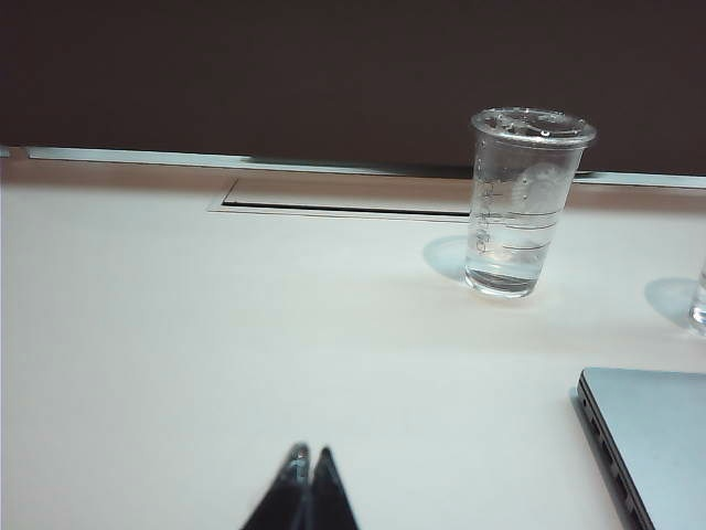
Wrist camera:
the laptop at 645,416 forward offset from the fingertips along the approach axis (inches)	6.1
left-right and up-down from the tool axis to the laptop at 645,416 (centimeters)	right: 17.5, down: 14.2
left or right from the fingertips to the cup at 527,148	right
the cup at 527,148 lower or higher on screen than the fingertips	higher
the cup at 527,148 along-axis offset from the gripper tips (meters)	0.301
